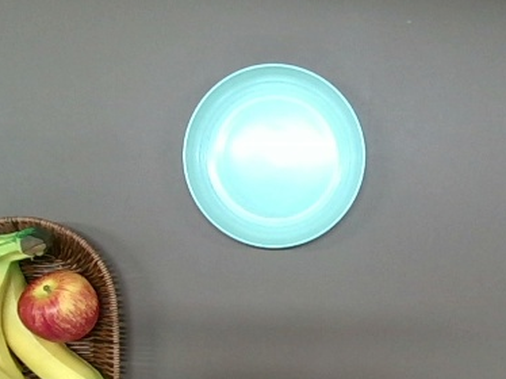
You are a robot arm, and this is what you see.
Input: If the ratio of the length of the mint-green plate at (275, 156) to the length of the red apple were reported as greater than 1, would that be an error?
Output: no
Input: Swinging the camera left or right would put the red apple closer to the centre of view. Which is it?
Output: left
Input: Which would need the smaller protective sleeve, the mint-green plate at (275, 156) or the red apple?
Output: the red apple
